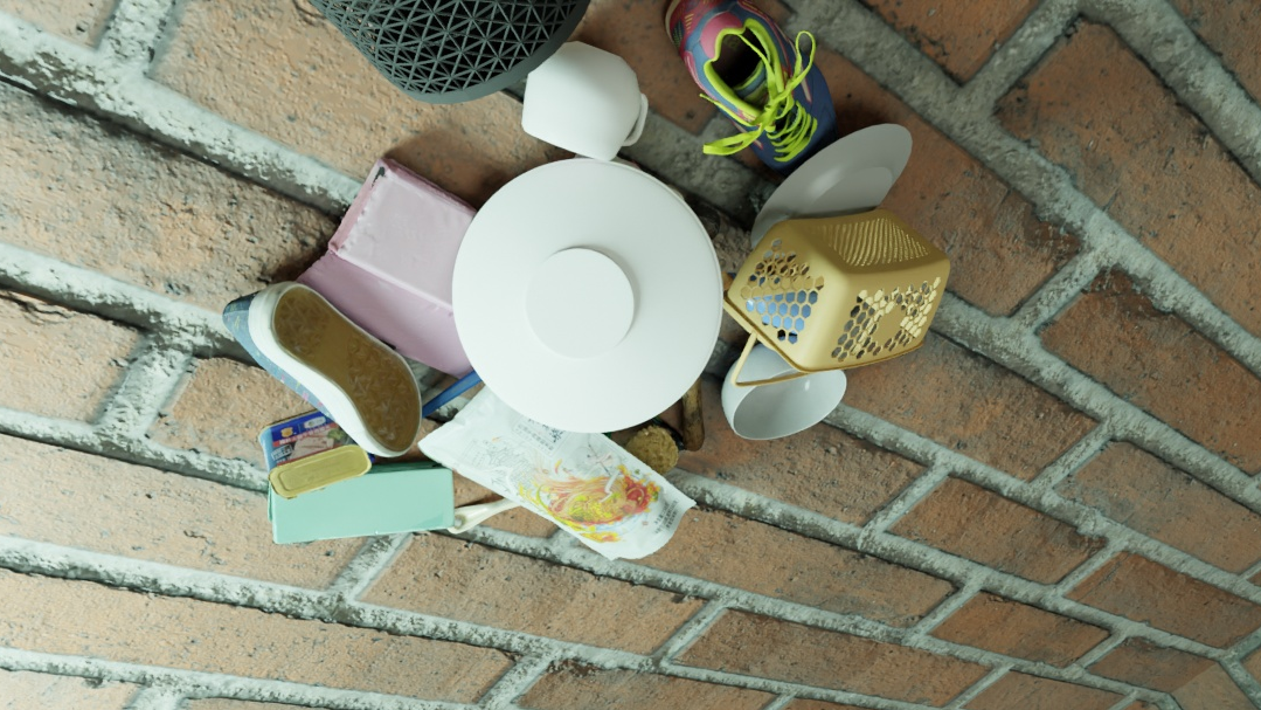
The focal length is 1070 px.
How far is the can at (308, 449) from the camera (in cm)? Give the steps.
Endpoints: (270, 486), (368, 453)
Physical span ≈ 10.1 cm
Span in pixels = √((368 - 270)² + (486 - 453)²) = 103 px
Depth = focal length · physical span / span in pixels = 1070 · 10.1 / 103 = 104.9 cm
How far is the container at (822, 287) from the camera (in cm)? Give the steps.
Endpoints: (724, 294), (942, 294)
Physical span ≈ 20.6 cm
Span in pixels = 942 - 724 = 218 px
Depth = focal length · physical span / span in pixels = 1070 · 20.6 / 218 = 101.1 cm
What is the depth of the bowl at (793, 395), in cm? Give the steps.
Endpoints: (727, 374), (831, 413)
Physical span ≈ 12.0 cm
Span in pixels = √((831 - 727)² + (413 - 374)²) = 111 px
Depth = focal length · physical span / span in pixels = 1070 · 12.0 / 111 = 115.7 cm
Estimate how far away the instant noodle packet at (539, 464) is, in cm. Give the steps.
Endpoints: (420, 441), (668, 539)
Physical span ≈ 27.7 cm
Span in pixels = √((668 - 420)² + (539 - 441)²) = 267 px
Depth = focal length · physical span / span in pixels = 1070 · 27.7 / 267 = 111.0 cm
